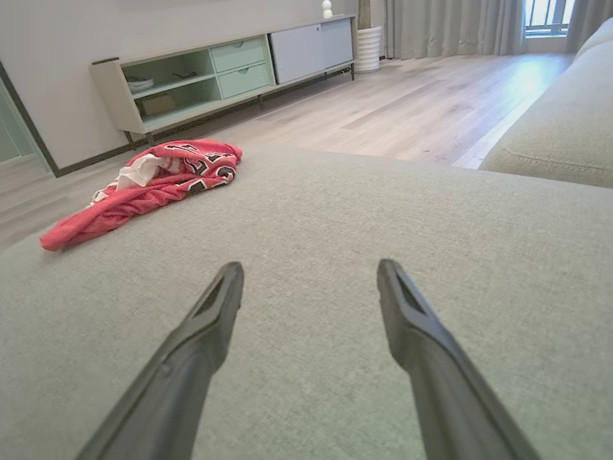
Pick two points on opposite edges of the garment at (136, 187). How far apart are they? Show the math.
Real size ~ 6.1 cm
Endpoints: (127, 163), (147, 213)
Apparent size = sqrt((147 - 127)**2 + (213 - 163)**2) = 54 px
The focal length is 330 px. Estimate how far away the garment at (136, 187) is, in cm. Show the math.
Depth = focal length * real size / apparent size = 330 * 6.1 / 54 = 37.3 cm
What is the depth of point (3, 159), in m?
2.37
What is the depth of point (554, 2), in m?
2.65
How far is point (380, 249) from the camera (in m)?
0.25
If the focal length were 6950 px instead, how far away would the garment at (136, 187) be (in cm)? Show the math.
Depth = focal length * real size / apparent size = 6950 * 6.1 / 54 = 785.1 cm
